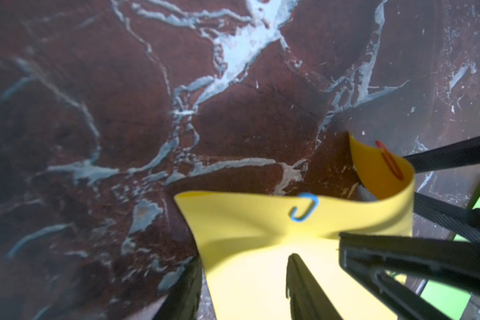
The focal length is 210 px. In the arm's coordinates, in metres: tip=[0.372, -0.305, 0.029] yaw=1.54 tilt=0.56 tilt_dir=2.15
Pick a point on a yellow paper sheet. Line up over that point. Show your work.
Yellow paper sheet: pixel (254, 227)
Where the gripper would land: (238, 252)
Gap right in the picture ≈ 0.008 m
Gap up in the picture ≈ 0.011 m
Picture right, in the arm's axes = (cos(yaw), sin(yaw)) = (cos(1.54), sin(1.54)) = (0.031, 1.000)
Picture up, in the arm's axes = (-sin(yaw), cos(yaw)) = (-1.000, 0.031)
Move = gap right × picture right + gap up × picture up = 0.008 × (0.031, 1.000) + 0.011 × (-1.000, 0.031) = (-0.011, 0.008) m
Target = tip + move = (0.372, -0.305) + (-0.011, 0.008) = (0.361, -0.297) m
Length of the move = √((-0.011)² + 0.008²) = 0.014 m
Already lined up (within 0.02 m)? 0.014 < 0.02, so yes
